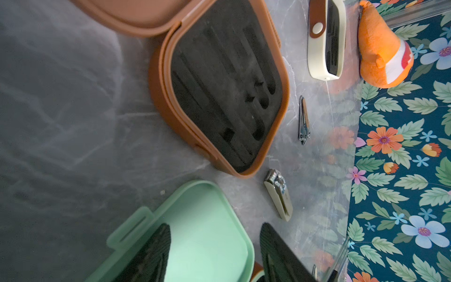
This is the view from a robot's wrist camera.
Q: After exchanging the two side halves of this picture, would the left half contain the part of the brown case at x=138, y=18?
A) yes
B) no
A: B) no
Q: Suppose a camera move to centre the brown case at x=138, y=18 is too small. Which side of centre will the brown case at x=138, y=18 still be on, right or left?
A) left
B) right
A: A) left
